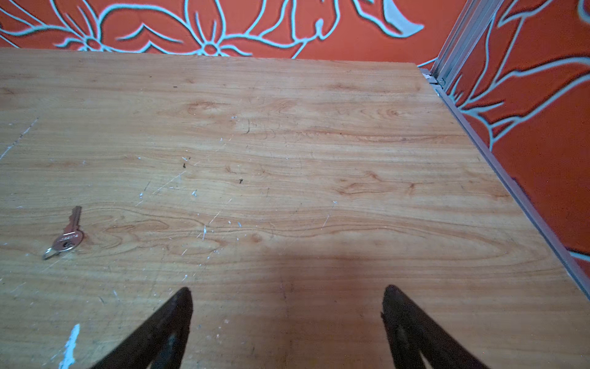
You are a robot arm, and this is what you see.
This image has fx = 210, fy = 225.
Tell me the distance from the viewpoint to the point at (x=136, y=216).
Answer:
0.192 meters
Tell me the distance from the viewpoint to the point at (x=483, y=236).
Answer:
0.189 meters
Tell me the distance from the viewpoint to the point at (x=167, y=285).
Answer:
0.159 meters
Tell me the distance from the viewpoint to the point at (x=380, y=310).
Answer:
0.152 meters
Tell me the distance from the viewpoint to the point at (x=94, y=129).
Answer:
0.262 meters
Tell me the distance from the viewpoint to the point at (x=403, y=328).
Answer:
0.078 meters
